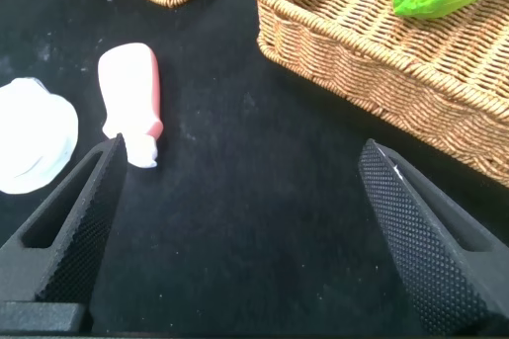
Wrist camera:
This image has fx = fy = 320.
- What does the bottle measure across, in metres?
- Side to side, the width of the bottle is about 0.048 m.
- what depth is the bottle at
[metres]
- The distance between the lens and the bottle is 0.275 m.
